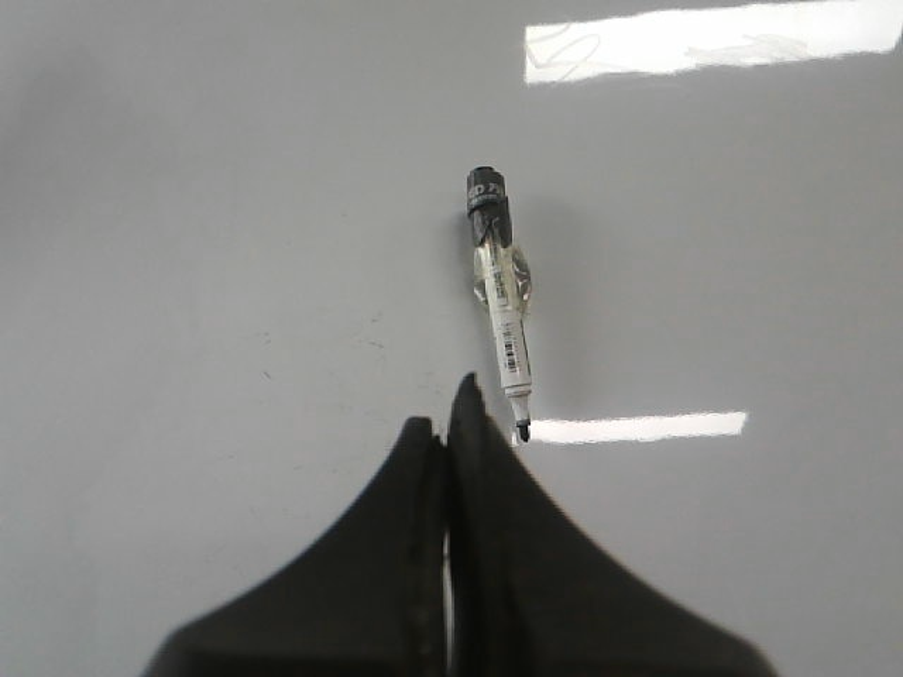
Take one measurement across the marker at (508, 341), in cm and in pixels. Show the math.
True size ≈ 13.5 cm
Edges: (490, 167), (518, 439)
Size in pixels = sqrt((518 - 490)^2 + (439 - 167)^2) = 273 px
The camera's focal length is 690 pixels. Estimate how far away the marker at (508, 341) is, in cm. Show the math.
Distance from the camera = focal length * true size / size in pixels = 690 * 13.5 / 273 = 34.1 cm
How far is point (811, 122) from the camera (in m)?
0.372
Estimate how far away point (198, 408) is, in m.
0.349
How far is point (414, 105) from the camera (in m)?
0.384
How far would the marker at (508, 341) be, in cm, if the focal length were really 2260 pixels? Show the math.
Distance from the camera = focal length * true size / size in pixels = 2260 * 13.5 / 273 = 111.8 cm
